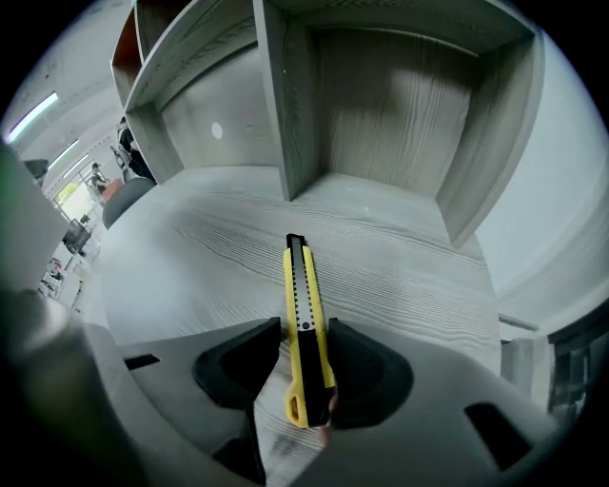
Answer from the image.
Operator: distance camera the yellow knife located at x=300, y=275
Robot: 12.6 cm.
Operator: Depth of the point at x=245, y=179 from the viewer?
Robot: 29.4 cm.
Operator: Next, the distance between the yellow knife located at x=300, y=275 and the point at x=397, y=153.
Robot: 25.7 cm.
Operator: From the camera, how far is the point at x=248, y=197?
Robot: 24.0 cm.
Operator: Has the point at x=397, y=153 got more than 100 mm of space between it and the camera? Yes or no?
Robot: Yes.
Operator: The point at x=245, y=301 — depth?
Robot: 12.5 cm.
